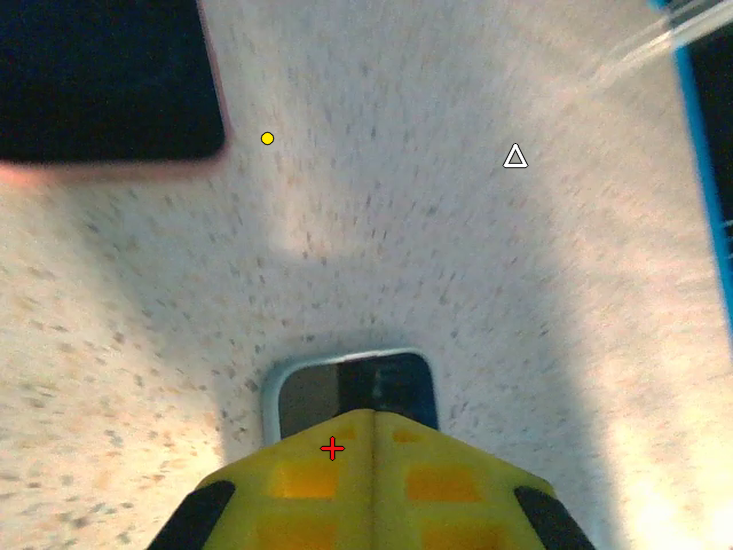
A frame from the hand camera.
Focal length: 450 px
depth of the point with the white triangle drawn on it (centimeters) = 27.3
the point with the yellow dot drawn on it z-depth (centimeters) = 17.5
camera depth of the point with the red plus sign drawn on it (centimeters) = 7.4
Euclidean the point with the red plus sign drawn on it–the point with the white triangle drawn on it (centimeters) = 24.4
